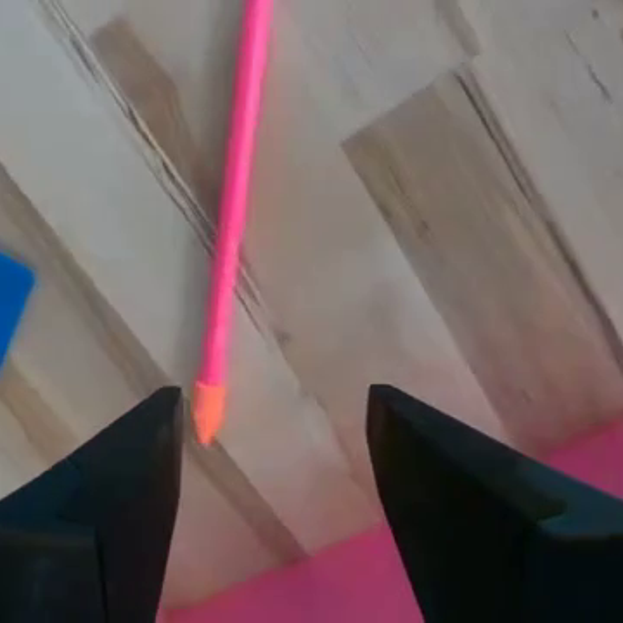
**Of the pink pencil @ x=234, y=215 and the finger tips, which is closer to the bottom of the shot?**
the finger tips

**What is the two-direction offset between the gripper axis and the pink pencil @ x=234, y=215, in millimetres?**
left by 9 millimetres and up by 24 millimetres

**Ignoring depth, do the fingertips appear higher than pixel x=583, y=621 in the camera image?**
yes

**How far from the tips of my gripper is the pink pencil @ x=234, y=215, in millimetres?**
76 millimetres

